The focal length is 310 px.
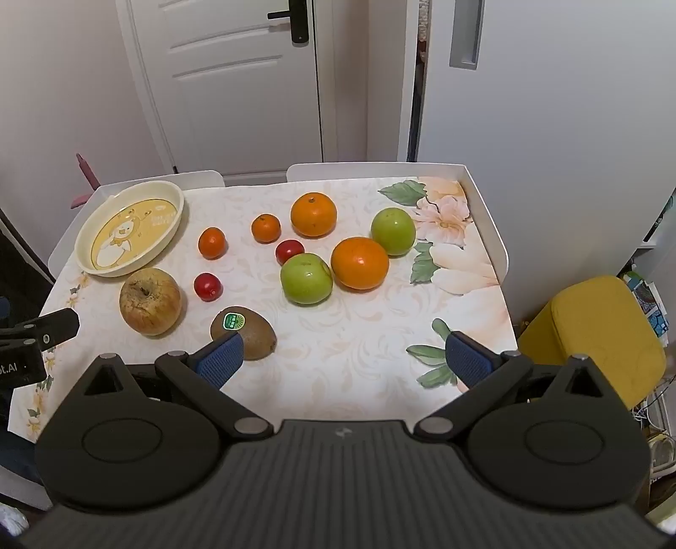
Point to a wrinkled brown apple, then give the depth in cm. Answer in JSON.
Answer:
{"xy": [150, 301], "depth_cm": 27.3}

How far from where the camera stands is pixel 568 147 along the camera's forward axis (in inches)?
18.68

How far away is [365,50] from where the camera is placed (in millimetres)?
1014

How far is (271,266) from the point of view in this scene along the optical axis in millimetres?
371

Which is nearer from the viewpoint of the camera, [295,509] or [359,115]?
[295,509]

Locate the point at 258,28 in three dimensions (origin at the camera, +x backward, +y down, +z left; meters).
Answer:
(-0.930, -0.883, 0.319)

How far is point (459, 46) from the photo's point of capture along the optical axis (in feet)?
1.196

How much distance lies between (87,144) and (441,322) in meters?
1.259

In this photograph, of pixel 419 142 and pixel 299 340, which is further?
pixel 419 142

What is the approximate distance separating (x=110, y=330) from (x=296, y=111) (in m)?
1.166

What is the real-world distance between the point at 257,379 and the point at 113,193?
46.2 cm

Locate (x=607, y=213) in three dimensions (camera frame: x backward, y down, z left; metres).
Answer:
(-0.597, -0.123, -0.696)

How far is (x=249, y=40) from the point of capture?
0.964 m

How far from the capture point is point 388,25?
47.5 cm

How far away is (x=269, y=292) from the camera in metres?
0.345

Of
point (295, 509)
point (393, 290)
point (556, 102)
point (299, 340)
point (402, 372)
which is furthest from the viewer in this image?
point (556, 102)

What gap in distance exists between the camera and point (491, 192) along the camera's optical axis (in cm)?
57.1

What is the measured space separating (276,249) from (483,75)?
0.410m

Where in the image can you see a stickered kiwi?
(245, 332)

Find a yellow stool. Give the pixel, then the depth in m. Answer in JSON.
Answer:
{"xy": [592, 334], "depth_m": 0.612}

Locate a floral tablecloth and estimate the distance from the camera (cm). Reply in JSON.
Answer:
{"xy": [359, 338], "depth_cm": 30.6}
